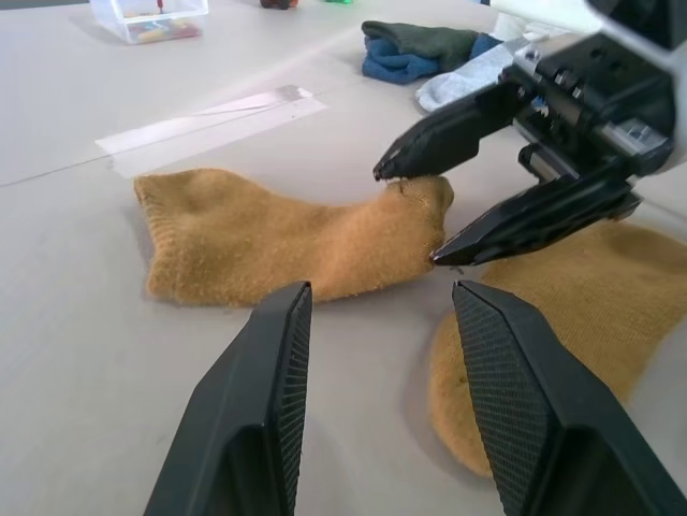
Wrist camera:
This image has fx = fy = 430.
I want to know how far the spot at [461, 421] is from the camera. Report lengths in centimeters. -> About 13.4 cm.
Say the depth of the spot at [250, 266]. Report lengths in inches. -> About 7.4 in.
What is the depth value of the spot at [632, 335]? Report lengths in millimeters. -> About 174 mm.
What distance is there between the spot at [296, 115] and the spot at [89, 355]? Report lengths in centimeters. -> About 23.6 cm.
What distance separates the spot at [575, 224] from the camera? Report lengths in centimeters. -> About 16.6 cm.
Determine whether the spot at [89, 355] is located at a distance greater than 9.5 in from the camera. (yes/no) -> No.
